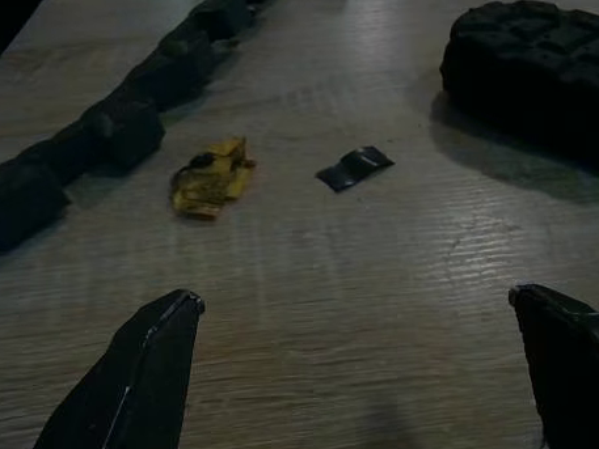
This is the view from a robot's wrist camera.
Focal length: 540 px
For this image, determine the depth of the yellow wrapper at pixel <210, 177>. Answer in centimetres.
25.0 centimetres.
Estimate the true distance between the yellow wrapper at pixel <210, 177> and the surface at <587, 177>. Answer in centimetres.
17.0 centimetres.
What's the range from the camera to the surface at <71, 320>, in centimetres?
20.1 centimetres.
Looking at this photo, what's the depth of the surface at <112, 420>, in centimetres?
7.0 centimetres.
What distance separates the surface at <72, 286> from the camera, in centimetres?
21.4 centimetres.
